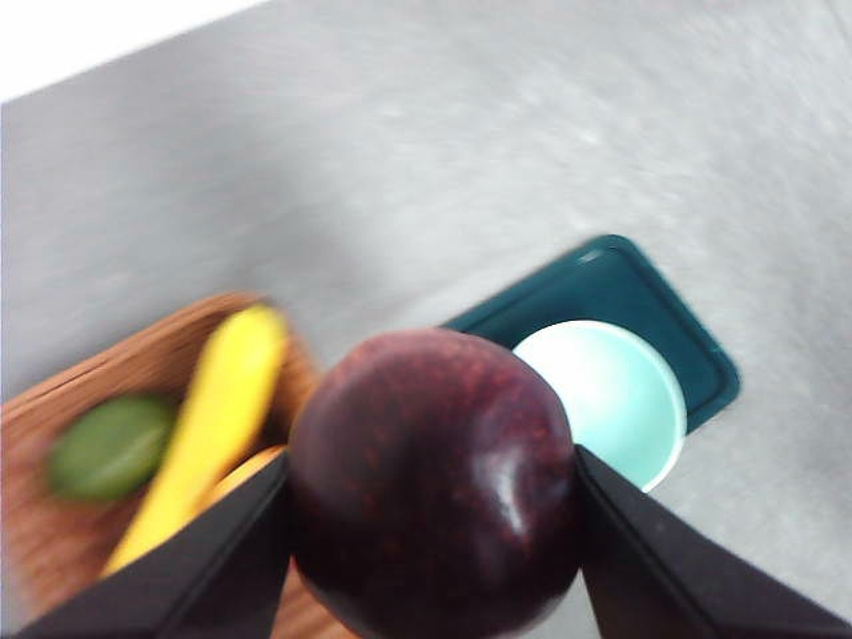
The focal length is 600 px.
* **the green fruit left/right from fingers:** Left: 19.6 cm.
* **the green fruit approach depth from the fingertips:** 20.9 cm.
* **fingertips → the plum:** 3.4 cm.
